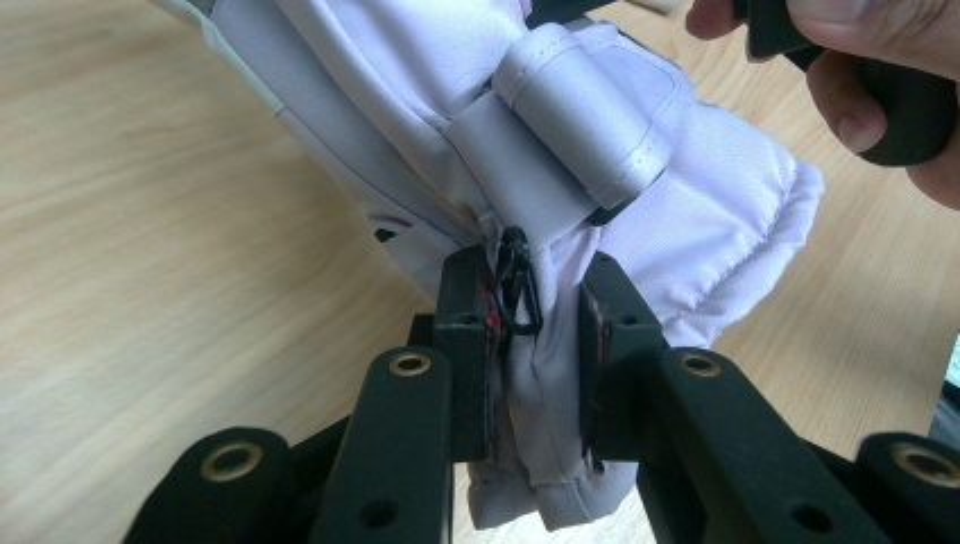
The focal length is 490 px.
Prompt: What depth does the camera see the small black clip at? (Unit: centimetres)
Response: 8.6

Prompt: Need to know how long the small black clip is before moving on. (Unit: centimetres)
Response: 1.8

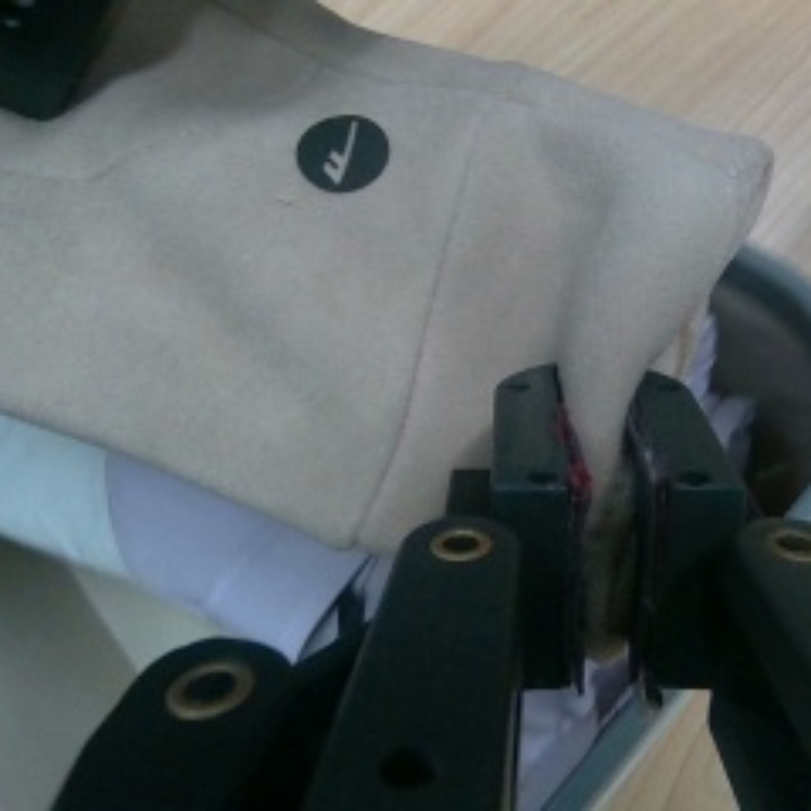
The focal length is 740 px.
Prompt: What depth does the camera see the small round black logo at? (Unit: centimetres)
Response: 13.0

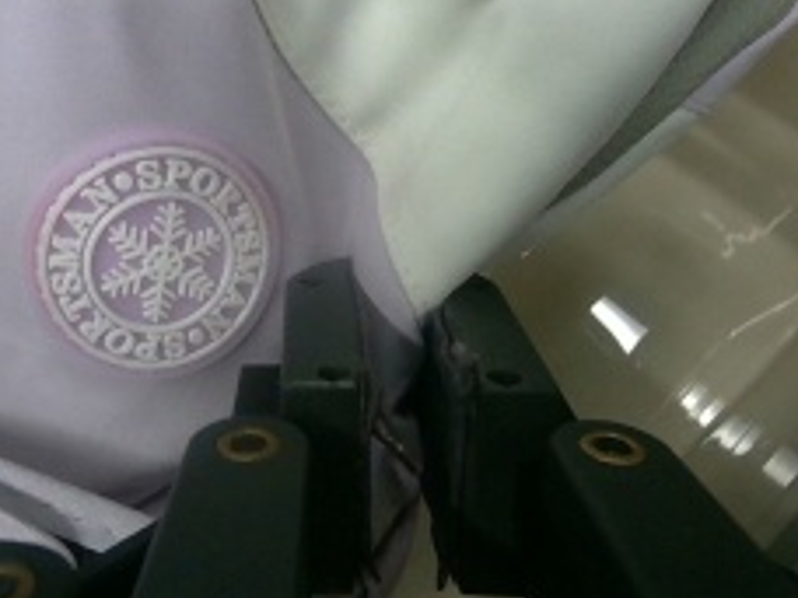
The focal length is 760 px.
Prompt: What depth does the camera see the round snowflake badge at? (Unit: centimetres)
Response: 8.8

